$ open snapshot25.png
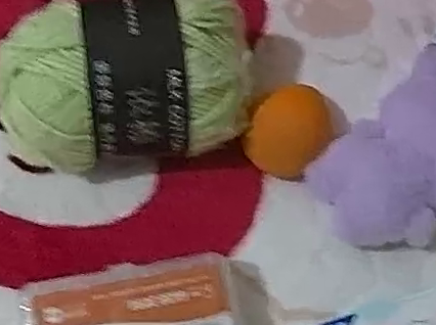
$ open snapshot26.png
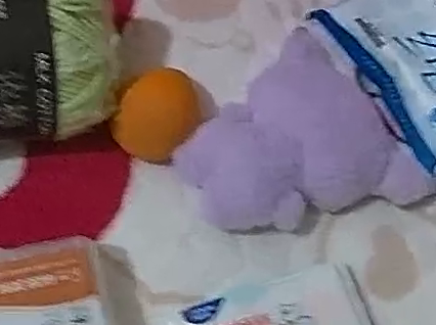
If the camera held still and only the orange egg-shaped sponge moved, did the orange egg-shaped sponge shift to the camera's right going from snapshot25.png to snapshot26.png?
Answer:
no
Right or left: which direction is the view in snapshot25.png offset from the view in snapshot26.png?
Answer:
left
